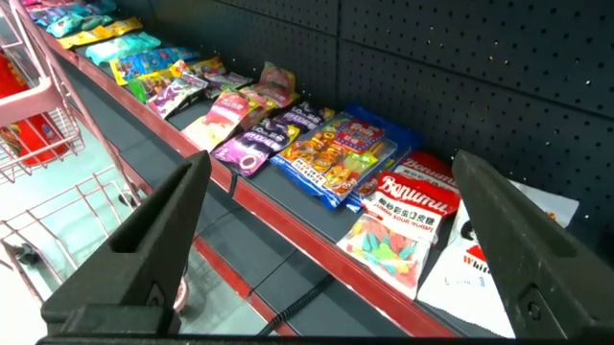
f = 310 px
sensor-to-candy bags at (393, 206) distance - 49.0 centimeters.
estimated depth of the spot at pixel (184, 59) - 97.4 centimeters.
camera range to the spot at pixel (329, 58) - 67.5 centimeters.
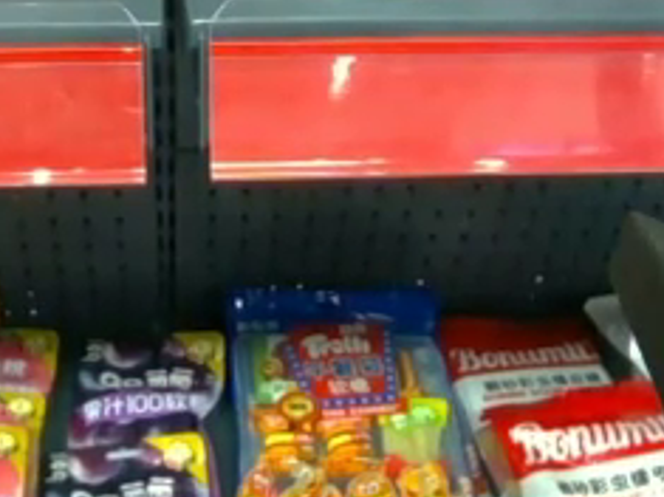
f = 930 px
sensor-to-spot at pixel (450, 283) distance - 76.1 centimeters.
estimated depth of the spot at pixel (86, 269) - 68.5 centimeters.
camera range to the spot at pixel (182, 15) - 28.0 centimeters.
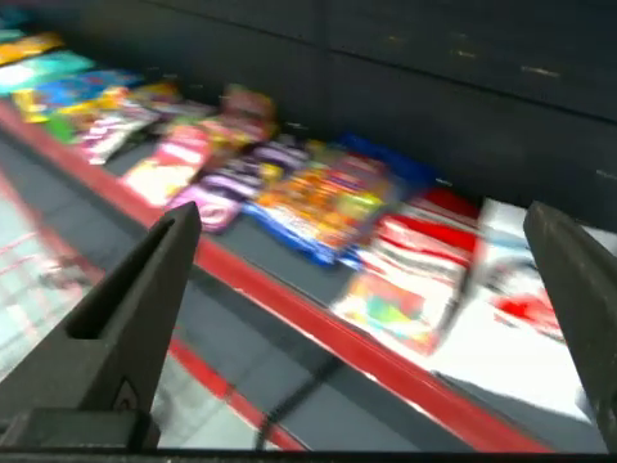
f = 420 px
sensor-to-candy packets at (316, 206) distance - 58.7 centimeters.
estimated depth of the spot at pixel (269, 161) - 70.7 centimeters.
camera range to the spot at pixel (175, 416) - 96.2 centimeters.
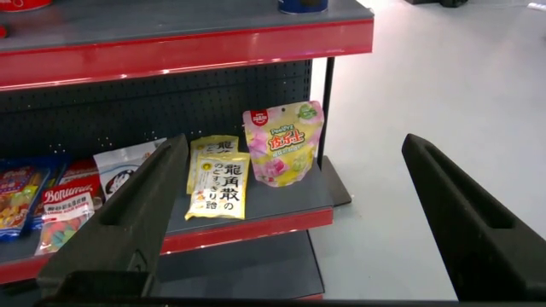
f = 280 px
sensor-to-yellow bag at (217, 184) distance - 67.3 centimeters.
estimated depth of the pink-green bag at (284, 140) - 62.0 centimeters.
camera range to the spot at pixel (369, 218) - 125.0 centimeters.
